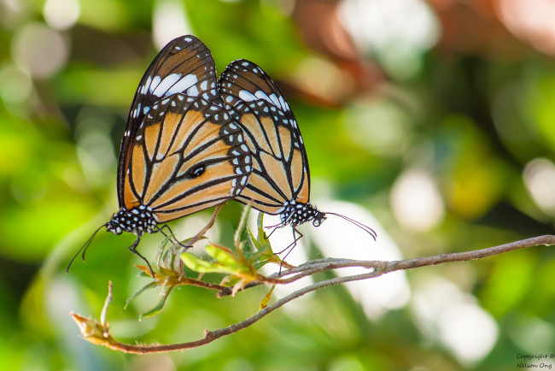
1. How long is the brown branch at pixel (x=314, y=266) physically? Reply in plain English.
Maybe 0.130 meters.
